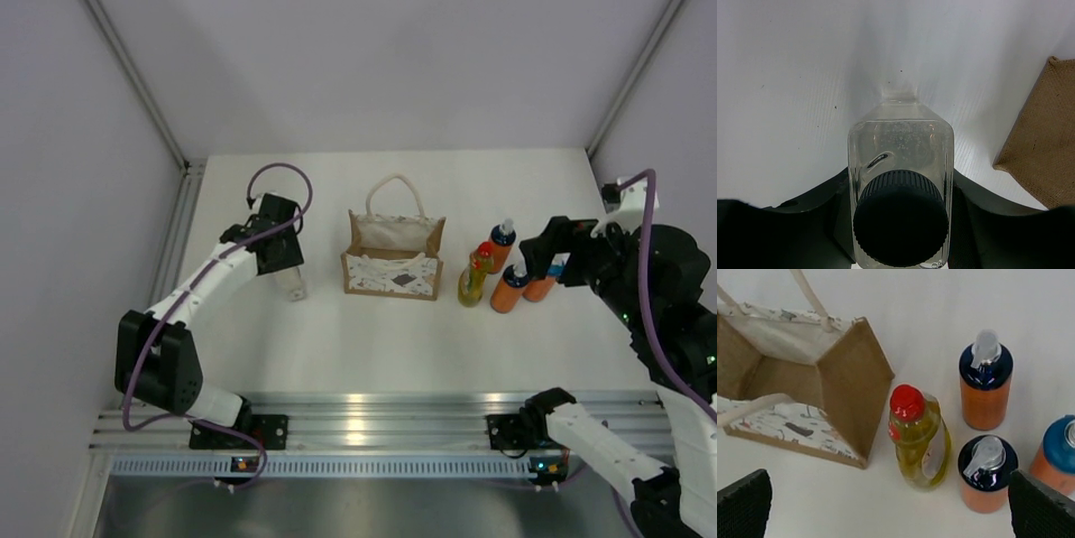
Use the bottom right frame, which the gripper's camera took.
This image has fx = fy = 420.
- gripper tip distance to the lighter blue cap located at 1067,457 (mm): 272
